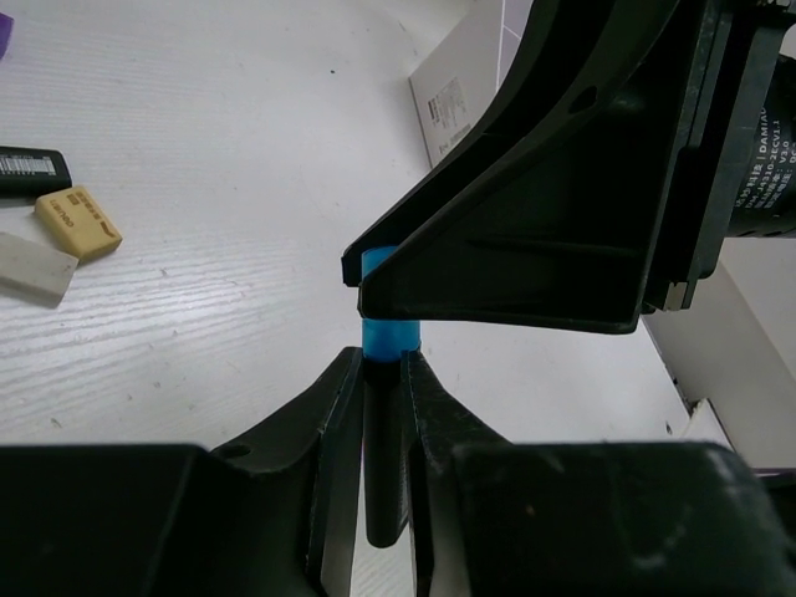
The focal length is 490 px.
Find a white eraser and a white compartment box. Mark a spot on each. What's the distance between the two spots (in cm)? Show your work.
White eraser: at (37, 270), depth ≈ 21.3 cm
White compartment box: at (457, 81), depth ≈ 45.3 cm
Offset in the image plane ≈ 28.8 cm
Depth offset = 45.3 − 21.3 = 24.0 cm
Distance = √(offset in the image plane² + depth offset²) = √(28.8² + 24.0²) = 37.5 cm
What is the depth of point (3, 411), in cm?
19.6
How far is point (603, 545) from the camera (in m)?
0.030
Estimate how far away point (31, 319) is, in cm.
21.3
